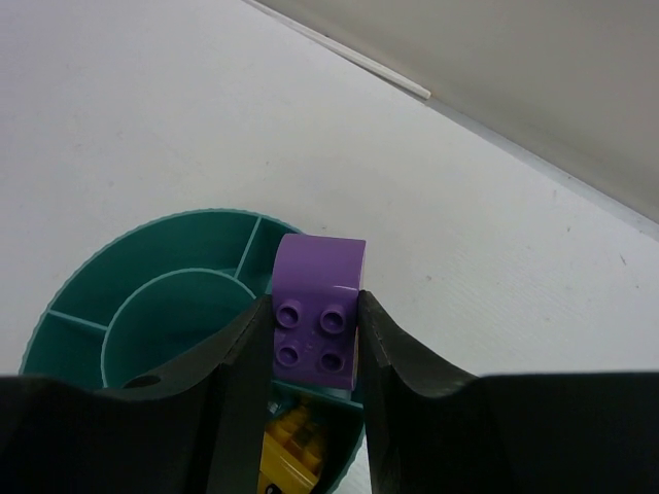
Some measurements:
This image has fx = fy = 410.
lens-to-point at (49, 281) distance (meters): 0.281
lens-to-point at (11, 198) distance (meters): 0.309
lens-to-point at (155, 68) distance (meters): 0.377
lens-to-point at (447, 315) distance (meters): 0.283
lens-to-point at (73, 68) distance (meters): 0.372
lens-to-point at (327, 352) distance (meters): 0.145
